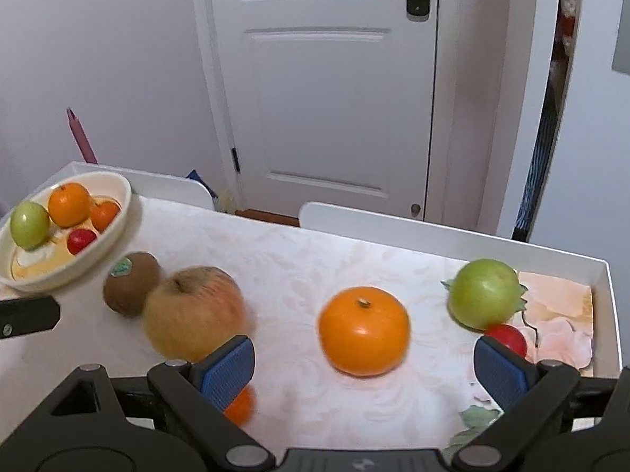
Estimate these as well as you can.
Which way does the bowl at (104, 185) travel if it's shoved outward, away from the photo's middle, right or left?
left
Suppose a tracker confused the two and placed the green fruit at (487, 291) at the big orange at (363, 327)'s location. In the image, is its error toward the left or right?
left
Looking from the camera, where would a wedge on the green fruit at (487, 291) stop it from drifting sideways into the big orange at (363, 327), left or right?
left
